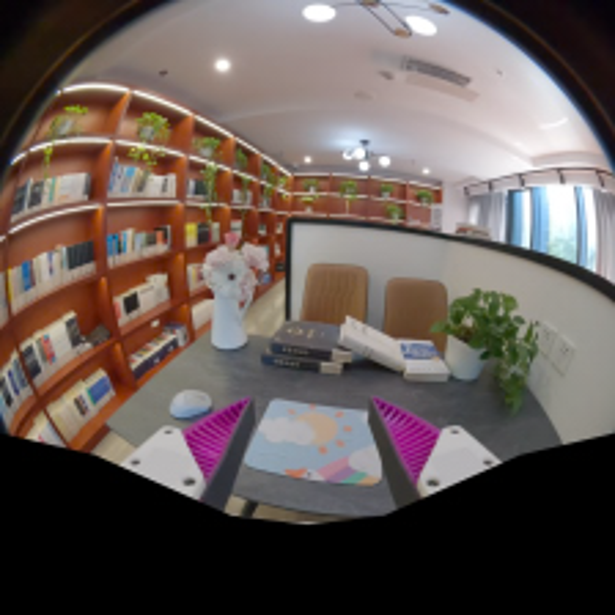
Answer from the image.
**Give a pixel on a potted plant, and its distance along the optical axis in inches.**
<490, 330>, 18.5 inches

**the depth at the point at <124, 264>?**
47.8 inches

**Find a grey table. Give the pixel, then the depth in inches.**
<468, 418>, 17.6 inches

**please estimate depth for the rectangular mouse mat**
16.8 inches

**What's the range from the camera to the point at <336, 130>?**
85.8 inches

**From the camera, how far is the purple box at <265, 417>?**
Not in this picture

